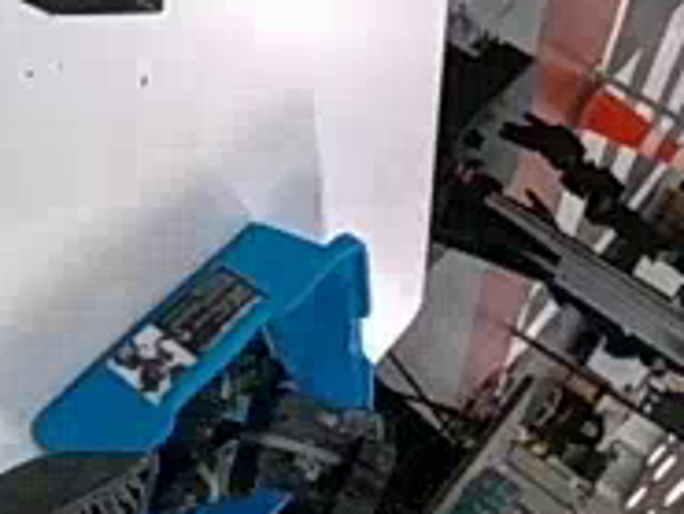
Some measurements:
Compared to the spot at (268, 116), how much farther from the lens is the spot at (589, 438)?
1) 402.6 cm 2) 777.6 cm 3) 2900.8 cm 4) 1501.8 cm
2
Please determine how far apart the spot at (530, 238) and the spot at (456, 334) are.
1) 162.0 cm 2) 268.1 cm 3) 97.9 cm
2
What's the depth to the spot at (279, 83)?
1) 104.8 cm 2) 48.3 cm
2
Along the viewing direction, how far away is the spot at (456, 334)?
1) 329.9 cm 2) 473.4 cm 3) 679.3 cm
2
Please tell me the depth of the spot at (530, 238) as seen from the camera.
1) 210.9 cm 2) 26.7 cm 3) 105.9 cm 4) 53.1 cm
1
Distance from the spot at (279, 83) to the spot at (157, 94)?
1) 4.7 cm 2) 9.5 cm
2
If you measured straight from the spot at (589, 438) to the spot at (153, 164) with a ruler, what would you get?
1) 443.0 cm 2) 230.2 cm 3) 119.6 cm 4) 852.6 cm
4
From the camera, how far is the spot at (153, 164)?
1) 199.7 cm 2) 43.8 cm 3) 93.5 cm 4) 426.3 cm
2
